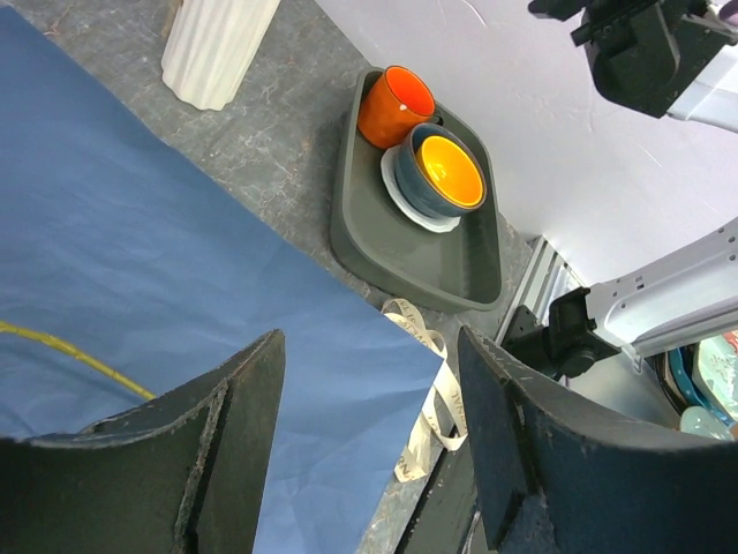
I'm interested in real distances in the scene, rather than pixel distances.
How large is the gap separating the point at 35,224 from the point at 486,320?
529 mm

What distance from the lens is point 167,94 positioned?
49.2 centimetres

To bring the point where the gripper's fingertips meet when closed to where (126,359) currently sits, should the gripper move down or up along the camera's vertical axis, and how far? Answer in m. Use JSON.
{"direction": "down", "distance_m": 0.045}

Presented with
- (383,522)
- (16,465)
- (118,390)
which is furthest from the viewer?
(383,522)

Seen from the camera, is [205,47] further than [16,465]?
Yes

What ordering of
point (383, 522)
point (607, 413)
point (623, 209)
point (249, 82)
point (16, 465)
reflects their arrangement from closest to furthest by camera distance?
point (16, 465) → point (607, 413) → point (383, 522) → point (249, 82) → point (623, 209)

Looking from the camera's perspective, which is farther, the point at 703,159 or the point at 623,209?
the point at 623,209

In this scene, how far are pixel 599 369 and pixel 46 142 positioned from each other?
805mm

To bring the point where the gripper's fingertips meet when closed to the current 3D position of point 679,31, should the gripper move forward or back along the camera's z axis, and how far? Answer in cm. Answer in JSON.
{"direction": "forward", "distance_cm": 11.0}

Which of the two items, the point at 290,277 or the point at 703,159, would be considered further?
the point at 703,159

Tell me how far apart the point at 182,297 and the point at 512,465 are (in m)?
0.373

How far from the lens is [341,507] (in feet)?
1.284

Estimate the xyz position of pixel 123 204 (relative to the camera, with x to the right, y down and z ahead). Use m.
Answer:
(-0.230, -0.068, 0.409)

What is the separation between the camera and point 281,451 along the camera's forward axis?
396 mm

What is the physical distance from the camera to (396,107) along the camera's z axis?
605 millimetres

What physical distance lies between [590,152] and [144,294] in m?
0.688

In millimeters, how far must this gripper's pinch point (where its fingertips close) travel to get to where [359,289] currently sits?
383

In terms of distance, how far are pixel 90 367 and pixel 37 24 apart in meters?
0.349

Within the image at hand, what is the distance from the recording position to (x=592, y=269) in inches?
33.50

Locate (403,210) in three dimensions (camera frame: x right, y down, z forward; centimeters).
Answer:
(3.7, -9.2, 61.0)

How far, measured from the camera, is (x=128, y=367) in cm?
35.4

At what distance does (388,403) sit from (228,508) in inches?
14.69

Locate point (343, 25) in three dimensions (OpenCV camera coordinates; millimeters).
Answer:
(-57, -441, 781)

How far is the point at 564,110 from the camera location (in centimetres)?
71.5

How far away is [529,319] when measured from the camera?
2.270ft

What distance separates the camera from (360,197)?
0.597 m

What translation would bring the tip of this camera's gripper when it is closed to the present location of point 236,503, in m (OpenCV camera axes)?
(-0.028, 0.030, -0.053)
